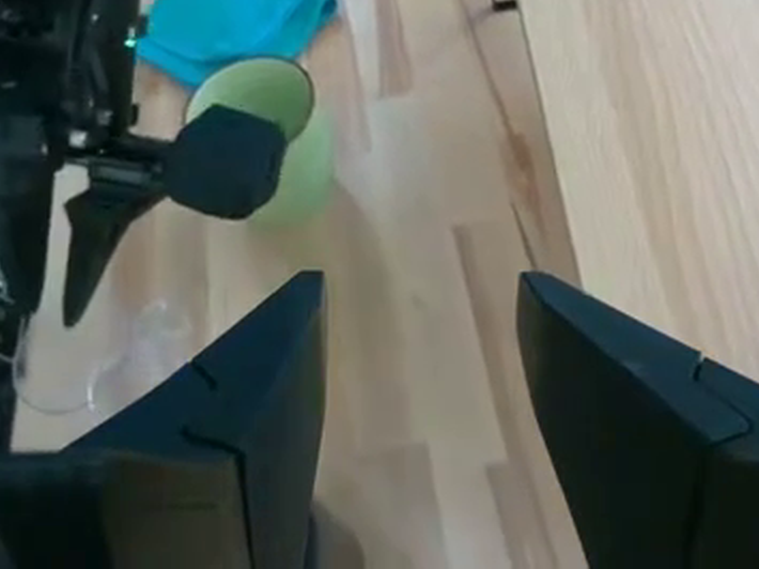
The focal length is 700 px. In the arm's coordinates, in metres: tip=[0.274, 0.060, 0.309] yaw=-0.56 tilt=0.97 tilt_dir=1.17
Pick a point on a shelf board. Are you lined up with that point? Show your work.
Shelf board: pixel (719, 78)
Spot straight below the gripper: (510, 501)
Gap right in the image: about 0.118 m
Gap up in the image: about 0.183 m
Image right, in the arm's axes = (cos(yaw), sin(yaw)) = (cos(-0.56), sin(-0.56)) = (0.847, -0.531)
Image up, in the arm's axes = (-sin(yaw), cos(yaw)) = (0.531, 0.847)
Move = gap right * image right + gap up * image up = 0.118 * (0.847, -0.531) + 0.183 * (0.531, 0.847) = (0.197, 0.092) m
New position = tip + move = (0.274, 0.060) + (0.197, 0.092) = (0.471, 0.152) m
Distance to move = sqrt(0.197^2 + 0.092^2) = 0.217 m
Lined up (within 0.02 m)? 0.217 >= 0.02, so no
